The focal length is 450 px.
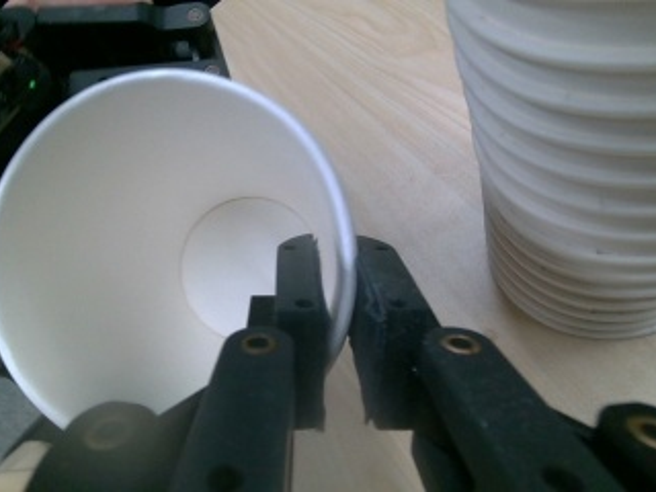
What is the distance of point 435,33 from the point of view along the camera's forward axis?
1.014ft

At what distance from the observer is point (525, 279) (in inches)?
7.12

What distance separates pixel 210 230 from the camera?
170mm

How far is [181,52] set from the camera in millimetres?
135

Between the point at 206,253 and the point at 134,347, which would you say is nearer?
the point at 134,347

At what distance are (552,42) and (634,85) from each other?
0.052ft

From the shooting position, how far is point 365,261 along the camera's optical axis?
0.093m

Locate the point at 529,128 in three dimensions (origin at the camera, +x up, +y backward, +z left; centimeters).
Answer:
(2.7, -10.5, -4.6)

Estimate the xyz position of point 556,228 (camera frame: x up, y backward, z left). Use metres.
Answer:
(0.005, -0.135, -0.066)

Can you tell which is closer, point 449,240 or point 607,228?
point 607,228

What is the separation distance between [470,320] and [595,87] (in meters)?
0.149

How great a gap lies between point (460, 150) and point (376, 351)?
8.19 inches

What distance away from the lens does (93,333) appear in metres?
0.114

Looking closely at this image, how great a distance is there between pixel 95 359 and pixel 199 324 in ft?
0.214

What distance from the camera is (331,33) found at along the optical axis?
35.0cm

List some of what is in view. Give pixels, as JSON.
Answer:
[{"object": "single white paper cup", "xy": [136, 234]}]

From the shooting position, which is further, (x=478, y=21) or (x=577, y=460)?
(x=478, y=21)

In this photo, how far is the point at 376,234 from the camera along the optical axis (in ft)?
0.842
